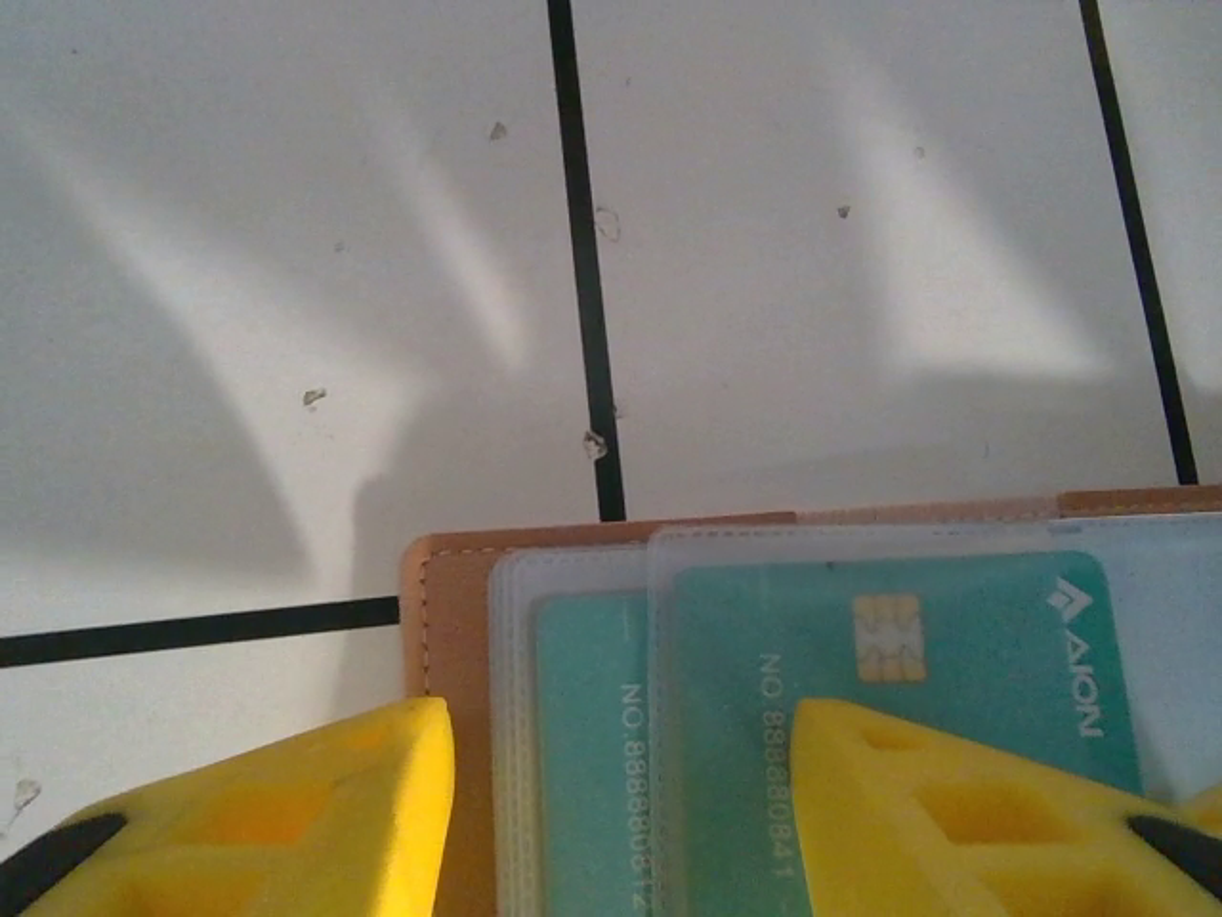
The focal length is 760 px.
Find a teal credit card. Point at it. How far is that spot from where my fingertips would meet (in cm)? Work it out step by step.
Where the fingertips would meet: at (618, 737), depth ≈ 9.4 cm
Teal credit card: at (592, 635), depth ≈ 9.6 cm
Ahead = object depth - fingertip depth = 9.6 - 9.4 = 0.2 cm
Right of the fingertips ≈ -0.3 cm
Down from the fingertips ≈ -1.2 cm
Distance = √(ahead² + right² + down²) = √(0.2² + (-0.3)² + (-1.2)²) = 1.3 cm
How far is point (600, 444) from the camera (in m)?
0.113
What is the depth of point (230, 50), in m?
0.114
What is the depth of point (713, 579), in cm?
9.7
